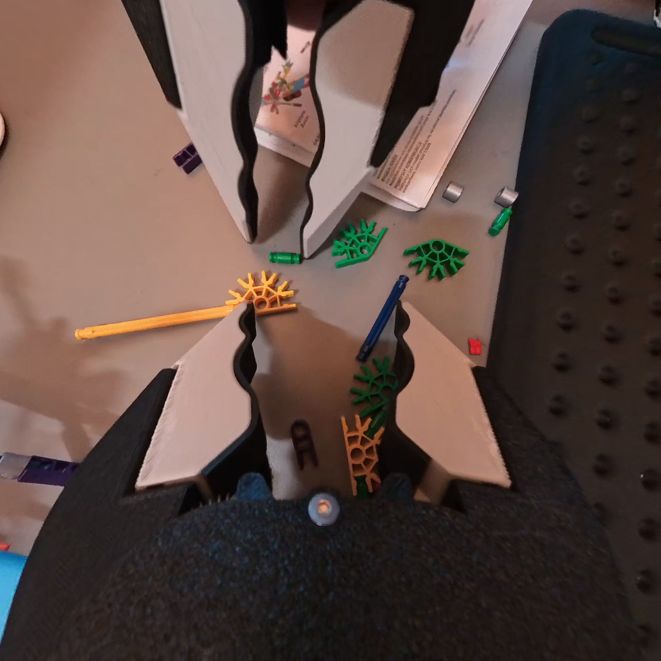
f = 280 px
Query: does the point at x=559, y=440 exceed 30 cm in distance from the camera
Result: no
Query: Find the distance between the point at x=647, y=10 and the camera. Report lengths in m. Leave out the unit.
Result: 0.207
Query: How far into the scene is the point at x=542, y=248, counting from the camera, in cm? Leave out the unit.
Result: 15.2
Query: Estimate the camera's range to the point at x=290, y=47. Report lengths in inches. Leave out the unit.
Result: 7.0
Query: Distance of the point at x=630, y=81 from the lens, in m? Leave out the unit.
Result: 0.171
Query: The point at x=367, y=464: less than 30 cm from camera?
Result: yes
